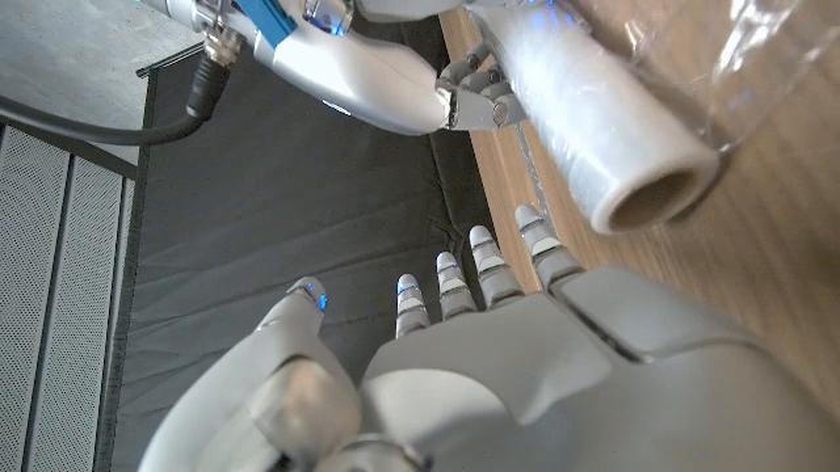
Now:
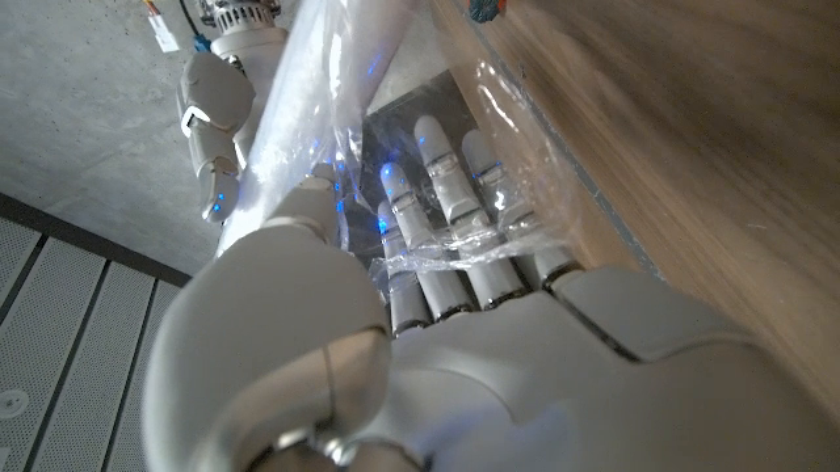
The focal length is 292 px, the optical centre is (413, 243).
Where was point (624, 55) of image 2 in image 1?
out of view
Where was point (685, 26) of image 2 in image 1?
out of view
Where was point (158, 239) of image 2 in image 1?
[65, 105]
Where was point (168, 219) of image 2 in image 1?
[75, 82]
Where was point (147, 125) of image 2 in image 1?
out of view
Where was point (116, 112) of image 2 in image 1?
out of view
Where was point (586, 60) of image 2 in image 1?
out of view
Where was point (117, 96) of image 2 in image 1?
out of view
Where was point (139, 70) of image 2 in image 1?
out of view
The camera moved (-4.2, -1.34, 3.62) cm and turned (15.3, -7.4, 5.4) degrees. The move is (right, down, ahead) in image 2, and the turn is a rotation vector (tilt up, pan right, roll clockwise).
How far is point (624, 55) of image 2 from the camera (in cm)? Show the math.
In image 1: out of view, so can't triangulate
Depth by eye ≈ 20.2 cm
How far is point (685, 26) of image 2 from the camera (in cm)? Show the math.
In image 1: out of view, so can't triangulate
Depth by eye ≈ 15.5 cm
